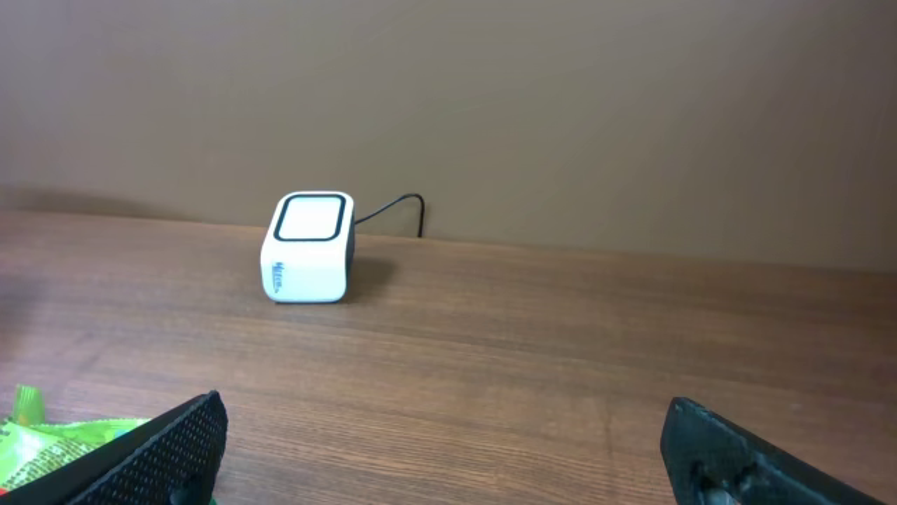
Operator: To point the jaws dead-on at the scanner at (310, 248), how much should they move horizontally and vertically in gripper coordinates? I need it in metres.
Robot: left: 0.142 m; down: 0.123 m
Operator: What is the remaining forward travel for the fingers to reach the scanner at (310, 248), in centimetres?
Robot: 36.0 cm
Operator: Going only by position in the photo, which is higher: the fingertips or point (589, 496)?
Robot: the fingertips
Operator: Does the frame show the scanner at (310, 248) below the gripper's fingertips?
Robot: no
